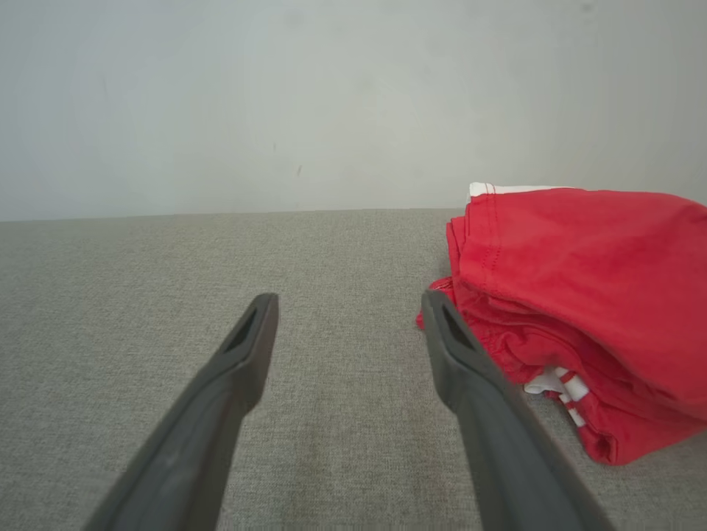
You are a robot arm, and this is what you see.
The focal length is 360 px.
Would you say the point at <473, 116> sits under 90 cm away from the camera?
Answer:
yes
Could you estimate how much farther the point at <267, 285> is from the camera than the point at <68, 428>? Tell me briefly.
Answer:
9.0 cm more distance.
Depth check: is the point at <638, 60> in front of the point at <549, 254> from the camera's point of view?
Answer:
no
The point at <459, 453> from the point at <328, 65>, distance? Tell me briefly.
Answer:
About 46.6 cm.
